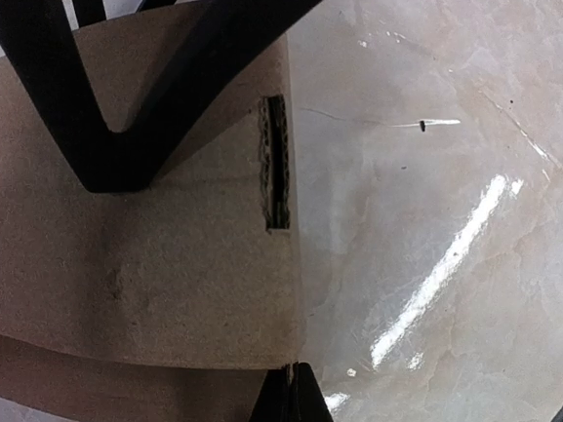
the depth at the point at x=75, y=292? Estimated at 75 millimetres.
checking depth order, the point at x=149, y=263 or the point at x=222, y=373 nearer the camera? The point at x=149, y=263 sits closer.
i need the depth for the point at x=424, y=342 It's about 121 millimetres away.
the point at x=530, y=288 further than 80 millimetres from cam
(yes/no) Yes
